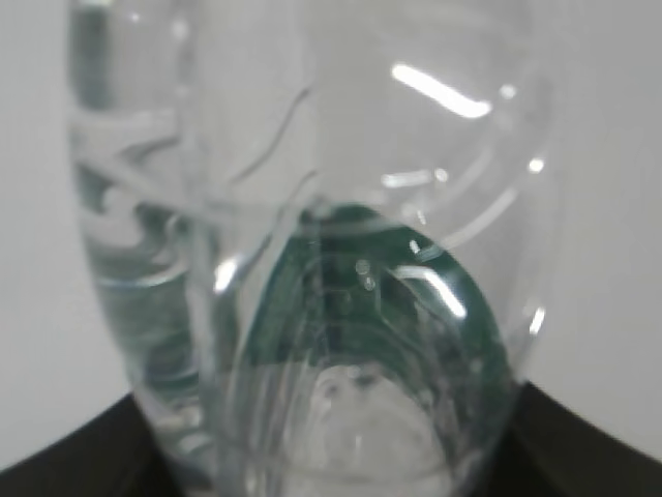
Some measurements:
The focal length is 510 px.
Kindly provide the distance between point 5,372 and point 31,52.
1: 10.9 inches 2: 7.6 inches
2
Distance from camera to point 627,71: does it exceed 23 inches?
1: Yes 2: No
2
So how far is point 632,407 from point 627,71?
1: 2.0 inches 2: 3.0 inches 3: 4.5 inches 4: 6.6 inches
4
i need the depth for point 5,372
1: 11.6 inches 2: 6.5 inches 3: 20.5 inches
1
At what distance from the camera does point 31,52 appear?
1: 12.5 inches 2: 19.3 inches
1
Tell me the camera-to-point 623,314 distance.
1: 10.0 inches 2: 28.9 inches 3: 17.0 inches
1
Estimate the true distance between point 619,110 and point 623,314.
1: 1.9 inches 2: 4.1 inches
2
